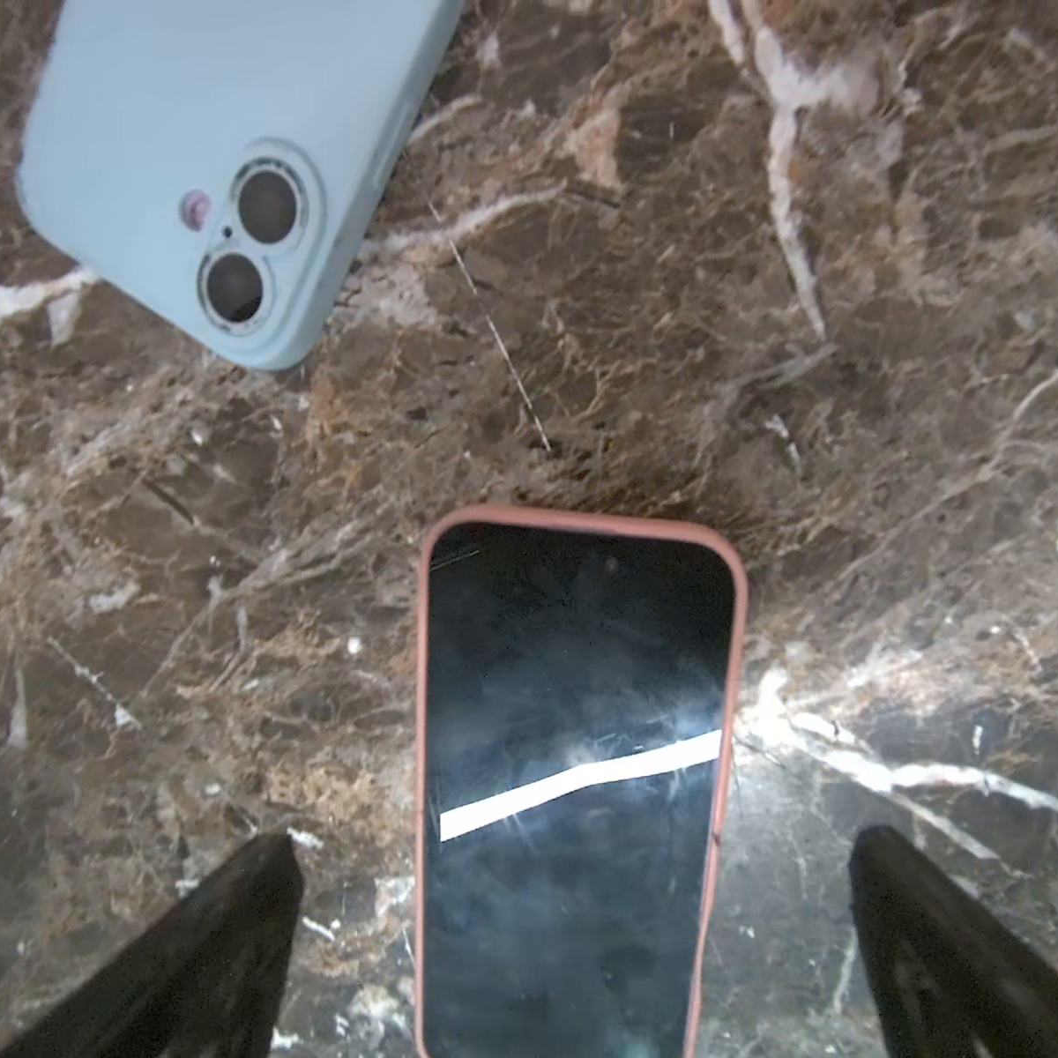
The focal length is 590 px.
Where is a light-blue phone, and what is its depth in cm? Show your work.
Position in the image: (219, 122)
Edge pixels: (51, 50), (380, 195)
Apparent size = sqrt((380 - 51)^2 + (195 - 50)^2) = 360 px
Physical size: about 7.6 cm
Distance from the camera = focal length * physical size / apparent size = 590 * 7.6 / 360 = 12.5 cm
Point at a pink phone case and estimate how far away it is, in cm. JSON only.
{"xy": [508, 516], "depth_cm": 13.2}
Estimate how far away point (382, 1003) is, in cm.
17.2
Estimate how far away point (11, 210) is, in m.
0.145
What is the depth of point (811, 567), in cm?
13.7
